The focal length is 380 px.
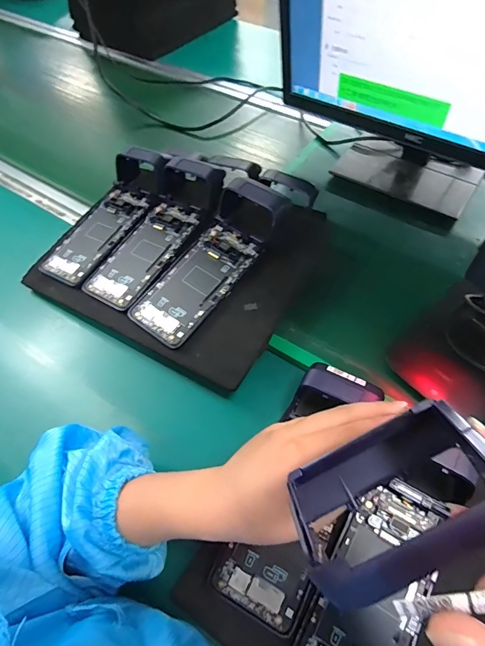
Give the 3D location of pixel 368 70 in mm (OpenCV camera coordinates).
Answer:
(171, -341, 504)

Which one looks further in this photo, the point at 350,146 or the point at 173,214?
the point at 350,146

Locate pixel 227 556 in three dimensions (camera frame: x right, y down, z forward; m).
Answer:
(-0.013, 0.203, 0.323)

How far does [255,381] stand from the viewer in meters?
0.450

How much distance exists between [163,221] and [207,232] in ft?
0.214

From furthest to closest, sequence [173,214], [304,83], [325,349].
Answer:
[304,83] > [173,214] > [325,349]

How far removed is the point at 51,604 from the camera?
0.233 metres

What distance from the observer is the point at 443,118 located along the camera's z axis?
0.477m

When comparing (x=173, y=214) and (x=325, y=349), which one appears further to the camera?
(x=173, y=214)

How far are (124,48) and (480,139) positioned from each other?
0.783m

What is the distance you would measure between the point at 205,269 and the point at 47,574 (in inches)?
12.34

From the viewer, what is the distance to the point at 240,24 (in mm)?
1050

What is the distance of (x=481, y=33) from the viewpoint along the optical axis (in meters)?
0.388

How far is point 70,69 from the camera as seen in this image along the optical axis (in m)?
1.132

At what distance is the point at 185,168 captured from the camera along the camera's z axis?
0.508 meters

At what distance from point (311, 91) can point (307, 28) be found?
79 millimetres

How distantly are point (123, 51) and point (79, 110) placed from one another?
1.341 ft

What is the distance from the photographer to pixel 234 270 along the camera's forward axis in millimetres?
442

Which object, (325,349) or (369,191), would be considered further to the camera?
(369,191)

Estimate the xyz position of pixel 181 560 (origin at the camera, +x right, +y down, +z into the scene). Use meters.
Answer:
(-0.054, 0.215, 0.339)

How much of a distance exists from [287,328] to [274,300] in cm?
4.0

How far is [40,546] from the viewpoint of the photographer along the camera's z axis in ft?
0.837

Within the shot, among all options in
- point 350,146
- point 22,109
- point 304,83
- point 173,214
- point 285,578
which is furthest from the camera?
point 22,109
